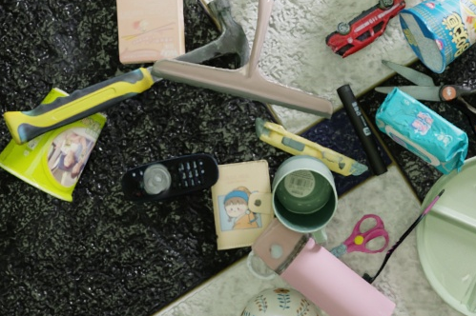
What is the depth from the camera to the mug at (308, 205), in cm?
113.9
